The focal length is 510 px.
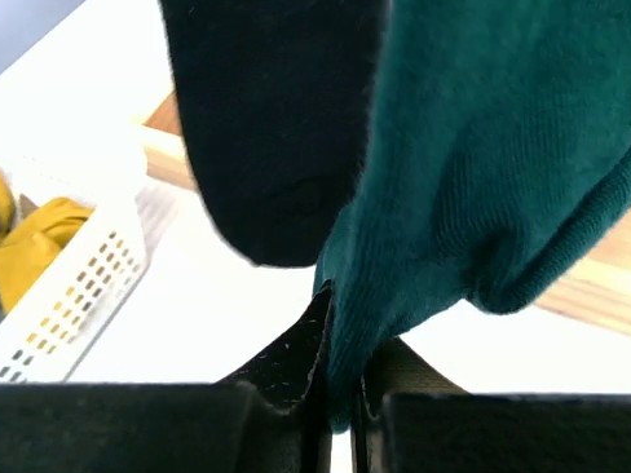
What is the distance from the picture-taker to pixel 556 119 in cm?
8.7

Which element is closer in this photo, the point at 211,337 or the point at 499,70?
the point at 499,70

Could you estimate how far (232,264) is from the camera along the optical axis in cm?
38.5

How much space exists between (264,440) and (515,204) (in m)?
0.073

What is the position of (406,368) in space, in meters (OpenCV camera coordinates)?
(0.015, 0.022, 0.085)

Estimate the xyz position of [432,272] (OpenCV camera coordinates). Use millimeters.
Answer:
(23, 7, 100)

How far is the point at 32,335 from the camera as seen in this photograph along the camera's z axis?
29.4cm

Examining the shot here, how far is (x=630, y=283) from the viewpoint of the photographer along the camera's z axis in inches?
10.56

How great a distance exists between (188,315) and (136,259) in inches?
2.13

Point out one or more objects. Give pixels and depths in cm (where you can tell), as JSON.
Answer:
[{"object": "dark teal sock", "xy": [535, 101], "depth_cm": 8.6}, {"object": "black sock", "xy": [270, 75]}]

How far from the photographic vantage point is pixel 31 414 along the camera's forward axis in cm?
3.5

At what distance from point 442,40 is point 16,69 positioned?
63.2 cm

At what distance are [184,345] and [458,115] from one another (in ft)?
1.020

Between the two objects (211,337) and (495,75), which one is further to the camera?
(211,337)

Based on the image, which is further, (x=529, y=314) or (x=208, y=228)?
(x=208, y=228)

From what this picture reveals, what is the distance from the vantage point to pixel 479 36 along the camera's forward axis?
0.075 meters

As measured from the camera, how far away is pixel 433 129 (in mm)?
81

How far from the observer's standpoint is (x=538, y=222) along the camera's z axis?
0.316 feet
